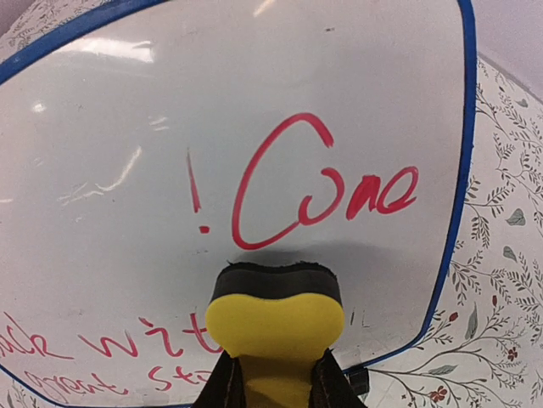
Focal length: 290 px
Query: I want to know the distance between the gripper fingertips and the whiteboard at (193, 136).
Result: 3.0 in
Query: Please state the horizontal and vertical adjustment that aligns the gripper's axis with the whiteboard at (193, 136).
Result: 0.9 in to the left, 2.8 in up
